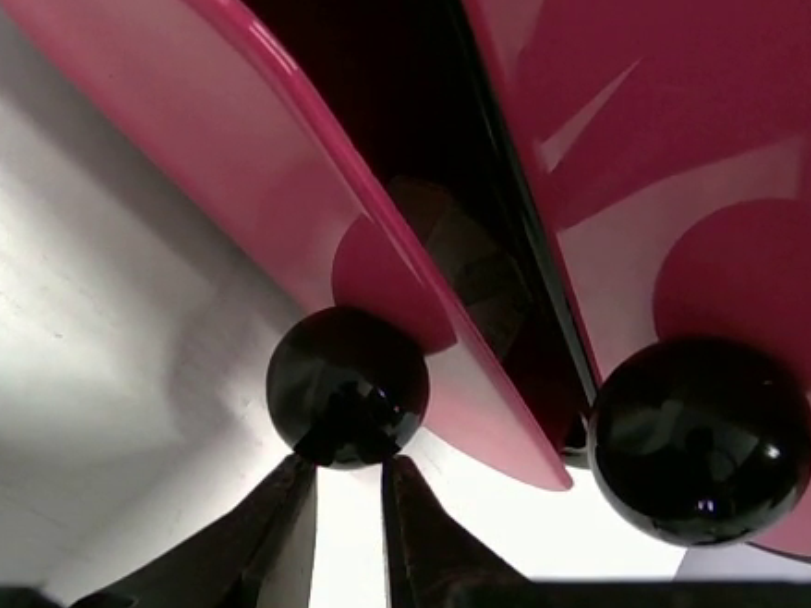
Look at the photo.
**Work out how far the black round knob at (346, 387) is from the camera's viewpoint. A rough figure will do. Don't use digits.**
Thirteen centimetres

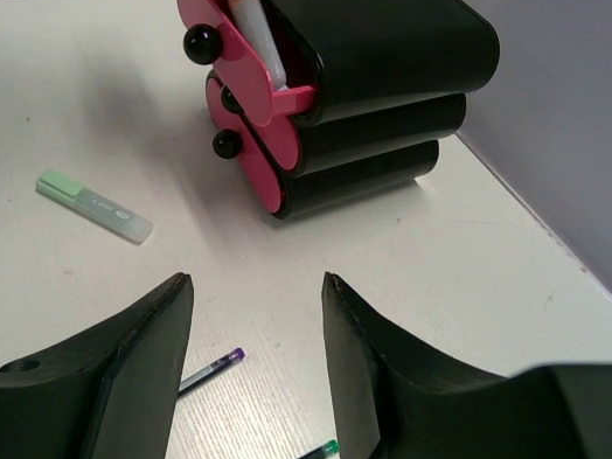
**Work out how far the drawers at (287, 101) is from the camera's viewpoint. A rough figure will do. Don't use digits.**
Thirty-three centimetres

